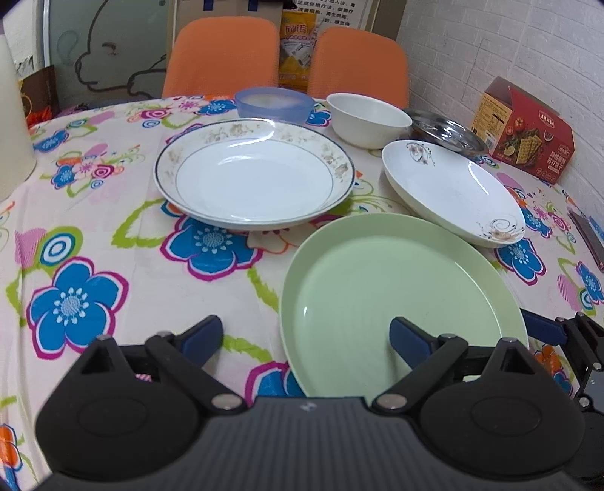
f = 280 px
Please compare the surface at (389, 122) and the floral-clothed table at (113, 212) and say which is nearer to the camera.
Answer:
floral-clothed table at (113, 212)
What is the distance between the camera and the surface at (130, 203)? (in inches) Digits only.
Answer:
8.3
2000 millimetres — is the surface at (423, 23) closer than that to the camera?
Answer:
yes
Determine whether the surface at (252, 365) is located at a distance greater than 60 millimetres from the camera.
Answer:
yes
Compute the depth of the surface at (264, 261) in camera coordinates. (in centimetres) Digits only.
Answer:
19.4
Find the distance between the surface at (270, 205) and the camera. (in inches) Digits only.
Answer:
9.1
